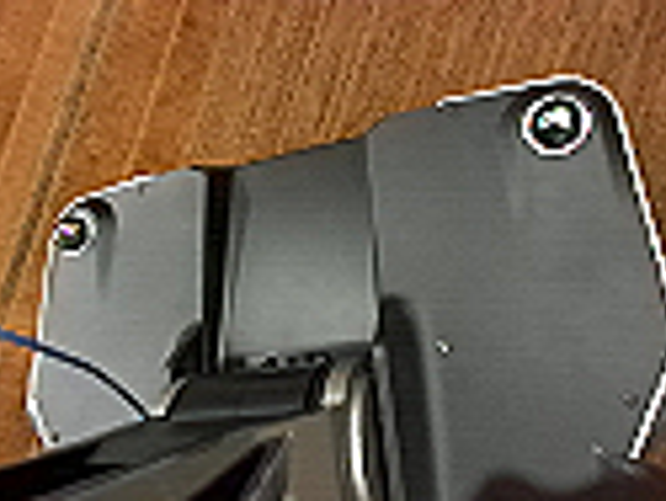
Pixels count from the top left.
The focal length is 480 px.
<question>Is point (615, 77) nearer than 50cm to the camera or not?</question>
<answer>No.</answer>
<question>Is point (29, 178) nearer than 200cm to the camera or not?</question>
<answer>Yes.</answer>
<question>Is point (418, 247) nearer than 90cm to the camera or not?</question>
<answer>Yes.</answer>
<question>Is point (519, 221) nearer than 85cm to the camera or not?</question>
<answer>Yes.</answer>
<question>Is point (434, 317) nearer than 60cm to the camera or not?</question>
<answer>Yes.</answer>
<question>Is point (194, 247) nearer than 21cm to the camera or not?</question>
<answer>No.</answer>
